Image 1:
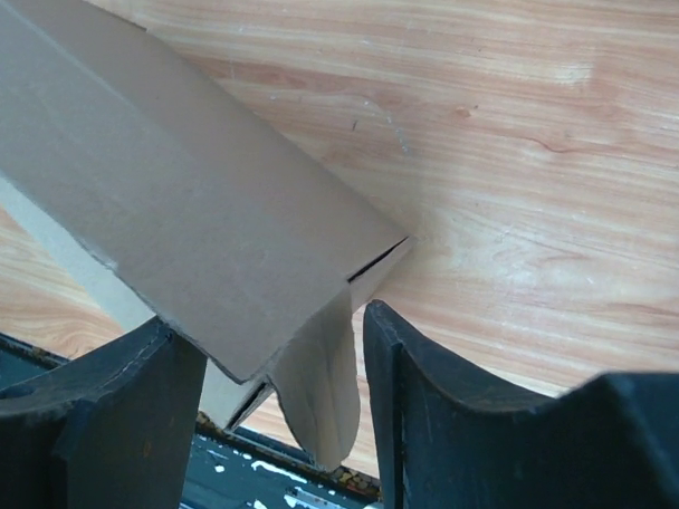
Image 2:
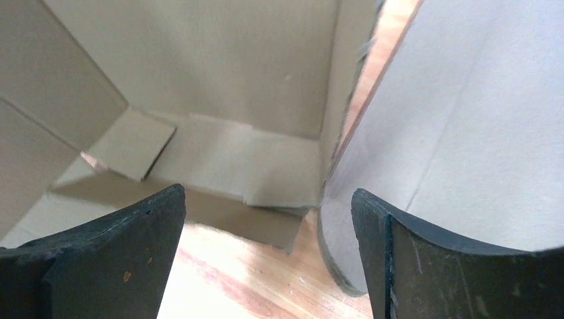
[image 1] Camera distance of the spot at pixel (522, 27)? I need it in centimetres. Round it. 30 cm from the camera.
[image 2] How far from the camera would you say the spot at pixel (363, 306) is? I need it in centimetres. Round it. Approximately 20 cm.
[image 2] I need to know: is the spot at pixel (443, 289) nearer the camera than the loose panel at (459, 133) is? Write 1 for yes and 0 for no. 1
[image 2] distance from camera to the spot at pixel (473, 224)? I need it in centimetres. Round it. Estimated at 19 cm.
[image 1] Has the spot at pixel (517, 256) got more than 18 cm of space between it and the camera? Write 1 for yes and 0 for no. 1
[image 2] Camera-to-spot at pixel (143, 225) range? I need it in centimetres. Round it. I'd say 10 cm.
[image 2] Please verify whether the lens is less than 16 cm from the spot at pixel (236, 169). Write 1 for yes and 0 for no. 0
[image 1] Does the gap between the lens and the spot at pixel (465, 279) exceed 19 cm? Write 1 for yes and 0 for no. 1
